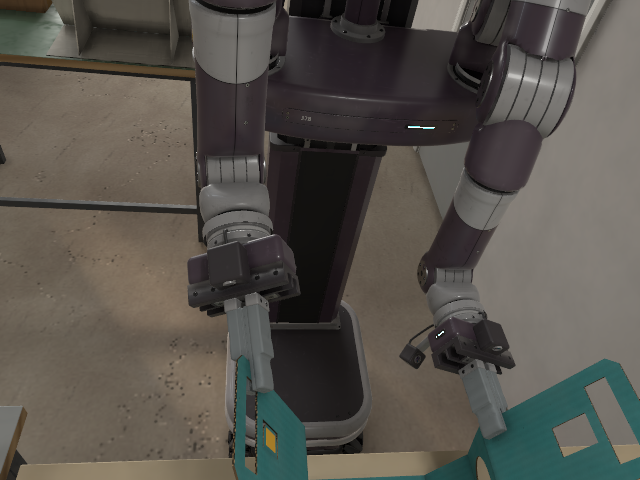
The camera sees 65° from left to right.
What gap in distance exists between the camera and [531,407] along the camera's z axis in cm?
53.6

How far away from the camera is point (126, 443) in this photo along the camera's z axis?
56.78 inches

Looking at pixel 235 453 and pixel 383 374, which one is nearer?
pixel 235 453

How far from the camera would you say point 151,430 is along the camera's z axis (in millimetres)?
1477

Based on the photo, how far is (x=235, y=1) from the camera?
0.370m

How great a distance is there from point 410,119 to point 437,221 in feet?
5.394

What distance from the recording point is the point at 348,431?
132.0 cm

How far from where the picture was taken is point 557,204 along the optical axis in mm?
1461

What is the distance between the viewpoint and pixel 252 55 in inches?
16.22

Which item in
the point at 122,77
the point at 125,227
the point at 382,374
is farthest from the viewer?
the point at 122,77

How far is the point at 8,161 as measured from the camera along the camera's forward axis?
7.122 feet

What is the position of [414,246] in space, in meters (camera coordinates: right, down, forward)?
(0.408, 0.028, 2.161)

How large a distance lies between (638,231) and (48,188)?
2.103 m

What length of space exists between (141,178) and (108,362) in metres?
0.910

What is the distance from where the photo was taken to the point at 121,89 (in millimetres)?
2667

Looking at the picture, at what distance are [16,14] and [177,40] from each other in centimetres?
49.2

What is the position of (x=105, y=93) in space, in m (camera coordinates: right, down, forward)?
(-1.124, -0.768, 2.621)

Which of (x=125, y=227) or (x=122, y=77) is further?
(x=122, y=77)

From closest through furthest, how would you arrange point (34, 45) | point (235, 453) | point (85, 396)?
point (235, 453), point (34, 45), point (85, 396)

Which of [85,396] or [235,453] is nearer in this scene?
[235,453]

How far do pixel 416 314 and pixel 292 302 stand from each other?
0.676 metres

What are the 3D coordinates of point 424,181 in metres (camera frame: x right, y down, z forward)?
(0.519, -0.291, 2.486)

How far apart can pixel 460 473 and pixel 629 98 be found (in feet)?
3.328
